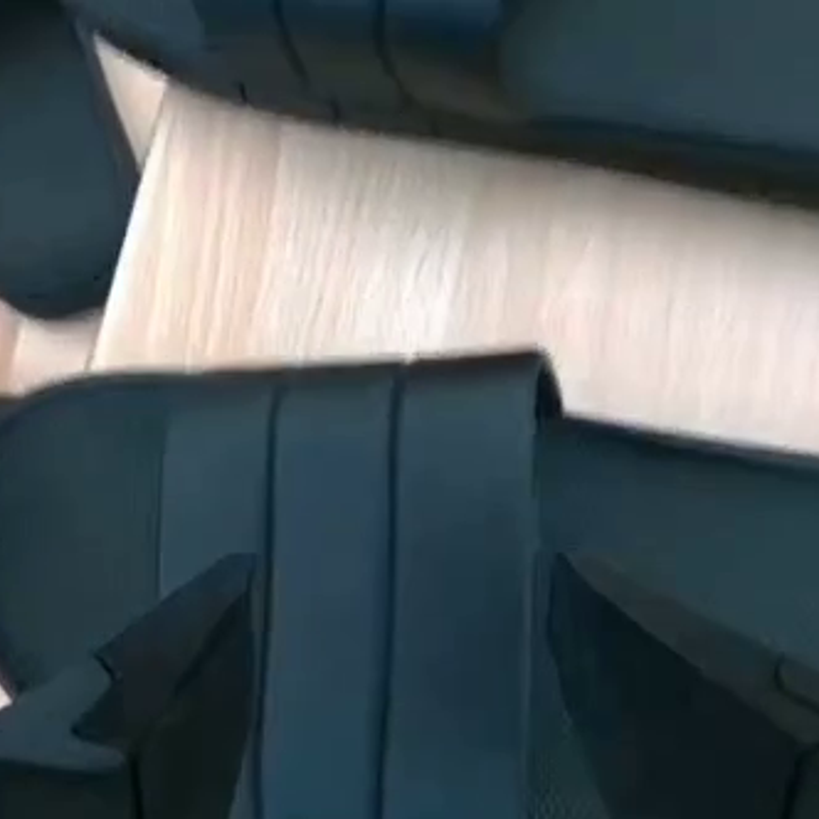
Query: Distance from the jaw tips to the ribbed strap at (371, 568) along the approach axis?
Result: 0.035m
